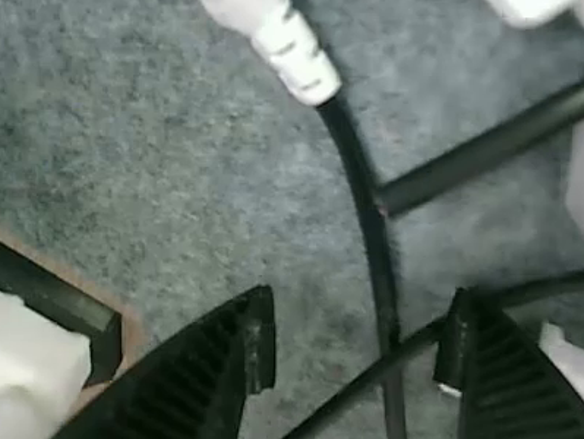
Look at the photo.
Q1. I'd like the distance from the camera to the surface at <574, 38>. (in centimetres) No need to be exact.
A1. 11 centimetres.

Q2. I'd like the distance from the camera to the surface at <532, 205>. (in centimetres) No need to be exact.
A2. 12 centimetres.

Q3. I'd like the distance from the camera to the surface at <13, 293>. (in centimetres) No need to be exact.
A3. 14 centimetres.

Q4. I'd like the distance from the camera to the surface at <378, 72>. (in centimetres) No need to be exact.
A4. 11 centimetres.

